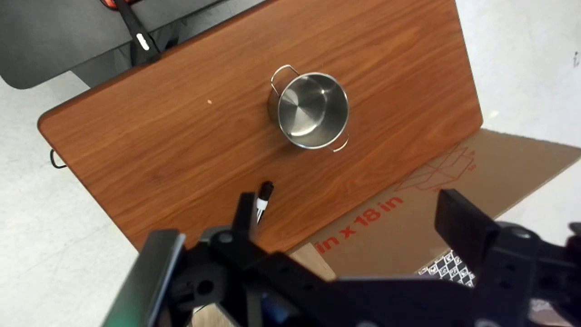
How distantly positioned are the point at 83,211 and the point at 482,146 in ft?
3.88

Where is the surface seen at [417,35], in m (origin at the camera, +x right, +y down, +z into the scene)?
(0.185, -0.188, 0.486)

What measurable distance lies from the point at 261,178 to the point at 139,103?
0.19 meters

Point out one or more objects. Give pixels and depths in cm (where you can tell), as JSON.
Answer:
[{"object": "wooden table", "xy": [181, 136], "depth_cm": 43.1}, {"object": "dry-erase marker", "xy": [263, 200]}, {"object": "silver pot", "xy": [312, 111], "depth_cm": 46.4}]

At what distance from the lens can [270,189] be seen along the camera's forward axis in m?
0.48

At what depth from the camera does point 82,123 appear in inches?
15.60

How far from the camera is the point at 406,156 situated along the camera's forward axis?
54.3 centimetres

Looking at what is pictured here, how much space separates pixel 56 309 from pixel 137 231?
1053 mm

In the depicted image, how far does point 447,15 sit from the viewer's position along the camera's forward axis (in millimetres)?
490

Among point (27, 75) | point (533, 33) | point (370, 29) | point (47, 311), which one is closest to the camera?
point (27, 75)

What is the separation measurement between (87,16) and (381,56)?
1.242 feet

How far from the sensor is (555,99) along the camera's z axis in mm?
1514

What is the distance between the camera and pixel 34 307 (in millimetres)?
1158

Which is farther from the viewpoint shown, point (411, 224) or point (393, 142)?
point (393, 142)

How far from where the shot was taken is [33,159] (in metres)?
1.04

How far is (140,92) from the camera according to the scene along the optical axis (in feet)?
1.33

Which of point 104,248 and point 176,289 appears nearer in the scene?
point 176,289

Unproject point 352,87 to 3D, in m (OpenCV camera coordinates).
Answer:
(0.089, -0.111, 0.479)
